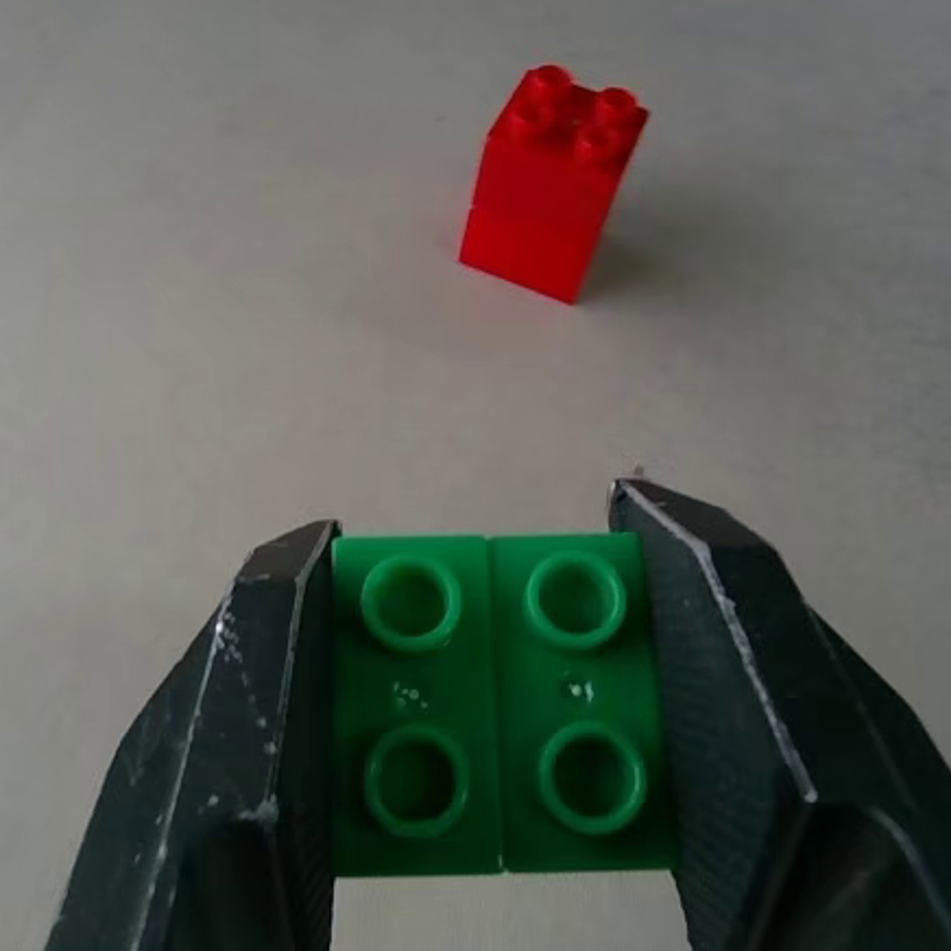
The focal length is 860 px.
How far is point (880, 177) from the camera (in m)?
0.25
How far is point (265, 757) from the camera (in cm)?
6.1
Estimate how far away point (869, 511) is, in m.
0.19
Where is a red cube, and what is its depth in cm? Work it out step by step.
Location: (552, 190)
Edge pixels: (508, 280), (582, 89)
Size in the image = √((582 - 508)² + (280 - 89)²) = 205 px
Actual size ≈ 4.6 cm
Depth = focal length · actual size / size in the image = 860 · 4.6 / 205 = 19.3 cm
